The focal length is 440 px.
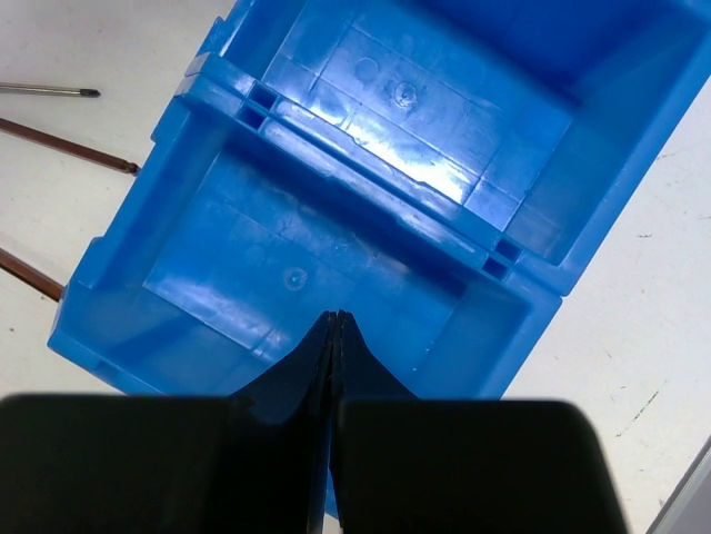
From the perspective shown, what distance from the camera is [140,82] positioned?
0.31 metres

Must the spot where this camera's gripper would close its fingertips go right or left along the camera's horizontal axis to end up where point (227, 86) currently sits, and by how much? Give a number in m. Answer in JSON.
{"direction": "left", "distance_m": 0.053}

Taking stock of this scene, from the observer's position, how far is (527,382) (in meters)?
0.32

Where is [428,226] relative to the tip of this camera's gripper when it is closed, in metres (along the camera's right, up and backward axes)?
(0.040, 0.039, -0.056)

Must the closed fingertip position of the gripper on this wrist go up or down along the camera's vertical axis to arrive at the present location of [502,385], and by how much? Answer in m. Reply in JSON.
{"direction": "down", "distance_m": 0.037}

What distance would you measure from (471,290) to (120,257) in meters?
0.23

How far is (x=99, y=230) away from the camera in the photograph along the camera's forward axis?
1.041ft

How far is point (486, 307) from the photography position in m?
0.26

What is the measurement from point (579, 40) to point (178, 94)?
23.2 centimetres

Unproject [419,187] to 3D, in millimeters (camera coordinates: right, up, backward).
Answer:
(30, 40, -204)

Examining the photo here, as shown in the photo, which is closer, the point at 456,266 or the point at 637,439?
the point at 456,266

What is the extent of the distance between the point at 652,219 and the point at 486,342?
18.4 cm

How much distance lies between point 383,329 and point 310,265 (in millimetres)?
71

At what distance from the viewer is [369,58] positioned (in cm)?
30.3

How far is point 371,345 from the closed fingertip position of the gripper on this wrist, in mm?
175

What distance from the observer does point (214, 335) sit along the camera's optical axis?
312mm

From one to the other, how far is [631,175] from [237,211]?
0.24 metres

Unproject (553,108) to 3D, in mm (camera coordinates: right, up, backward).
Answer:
(139, 116, -303)

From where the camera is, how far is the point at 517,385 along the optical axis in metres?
0.32

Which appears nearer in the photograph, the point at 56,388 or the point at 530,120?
the point at 530,120

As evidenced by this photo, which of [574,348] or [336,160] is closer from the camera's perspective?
[336,160]

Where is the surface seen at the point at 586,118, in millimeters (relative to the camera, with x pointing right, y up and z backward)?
(151, 102, -283)

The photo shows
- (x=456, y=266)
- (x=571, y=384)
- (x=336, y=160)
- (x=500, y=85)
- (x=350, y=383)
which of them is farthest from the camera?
(x=571, y=384)

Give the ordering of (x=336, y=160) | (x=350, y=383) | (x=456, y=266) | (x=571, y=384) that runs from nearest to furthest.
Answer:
(x=350, y=383) < (x=336, y=160) < (x=456, y=266) < (x=571, y=384)

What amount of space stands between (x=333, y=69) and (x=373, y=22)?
4.2 cm

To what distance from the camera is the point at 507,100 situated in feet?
1.00

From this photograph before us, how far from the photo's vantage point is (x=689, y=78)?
198 mm
